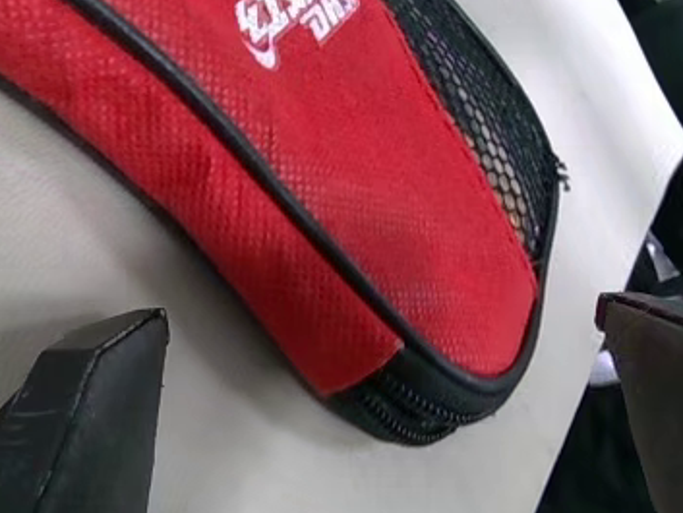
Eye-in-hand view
Input: Camera distance of the red paddle-shaped fabric case near 271,82?
Output: I'd say 11.5 cm.
Input: Camera distance of pixel 424,99?
Output: I'd say 15.5 cm.
Input: Camera distance of pixel 51,90?
Output: I'd say 9.5 cm.
Input: Camera distance of pixel 676,392?
Output: I'd say 9.0 cm.
